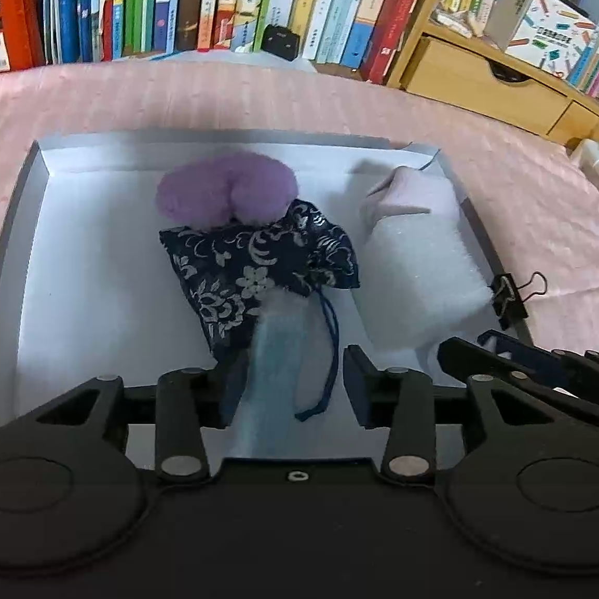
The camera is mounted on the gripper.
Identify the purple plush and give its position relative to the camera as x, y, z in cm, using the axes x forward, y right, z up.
[20.0, -4.0, 3.7]
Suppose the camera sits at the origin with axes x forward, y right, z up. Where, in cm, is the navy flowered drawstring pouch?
[18.6, -2.4, -0.5]
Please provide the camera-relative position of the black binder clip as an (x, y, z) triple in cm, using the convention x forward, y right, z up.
[22.2, 13.7, -2.2]
